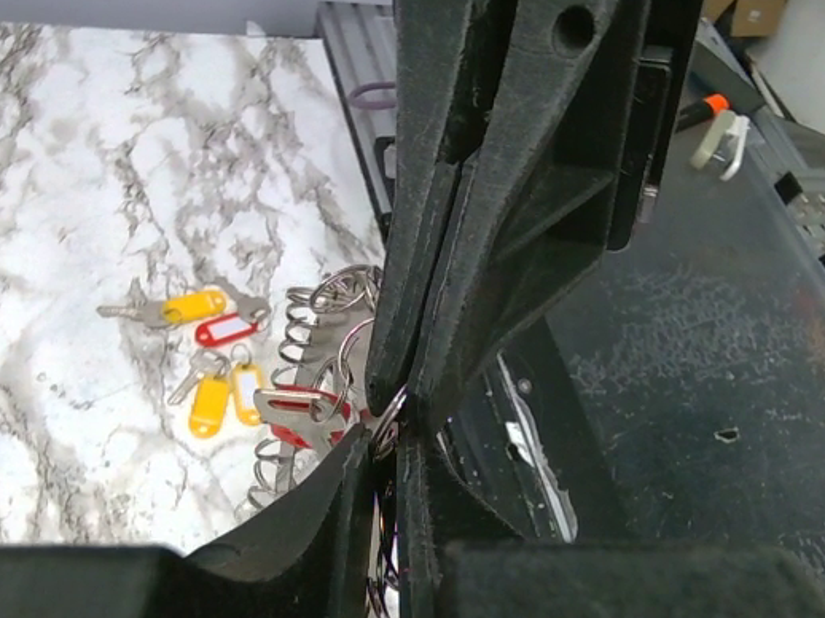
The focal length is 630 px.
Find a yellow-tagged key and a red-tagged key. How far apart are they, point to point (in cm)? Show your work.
Yellow-tagged key: pixel (199, 305), depth ≈ 48.3 cm
Red-tagged key: pixel (228, 328), depth ≈ 48.1 cm
Difference in the image plane ≈ 3.0 cm
Depth difference = 48.3 - 48.1 = 0.2 cm
Straight-line distance = √(difference in the image plane² + depth difference²) = √(3.0² + 0.2²) = 3.0 cm
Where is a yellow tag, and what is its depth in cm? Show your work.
Position in the image: (214, 387)
Edge pixels: (201, 436), (216, 376)
Apparent size = √((216 - 201)² + (436 - 376)²) = 62 px
Real size ≈ 4.6 cm
Distance from the camera = focal length · real size / apparent size = 630 · 4.6 / 62 = 46.7 cm
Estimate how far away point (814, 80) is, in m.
2.191
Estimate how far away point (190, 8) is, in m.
0.647
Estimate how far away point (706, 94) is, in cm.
81.1
